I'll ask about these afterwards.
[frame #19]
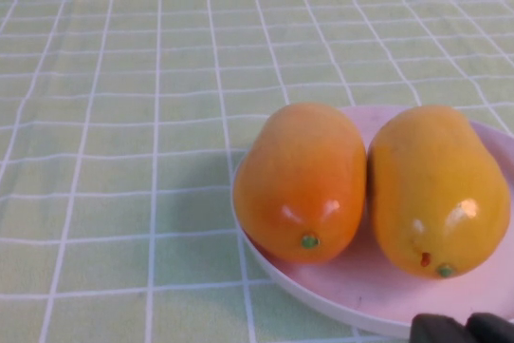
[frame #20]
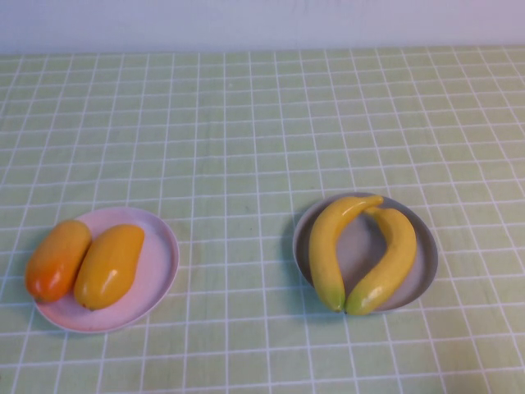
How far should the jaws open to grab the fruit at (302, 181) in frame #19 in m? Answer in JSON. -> {"answer_m": 0.065}
